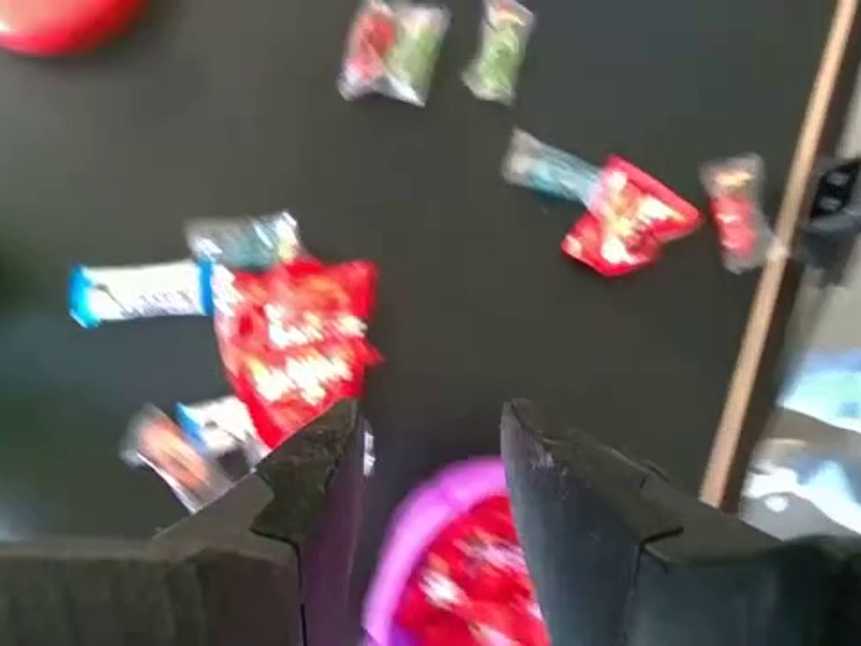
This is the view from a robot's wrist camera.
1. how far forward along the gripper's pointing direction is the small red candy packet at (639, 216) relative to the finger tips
11.6 inches
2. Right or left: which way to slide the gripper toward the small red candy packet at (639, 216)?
right
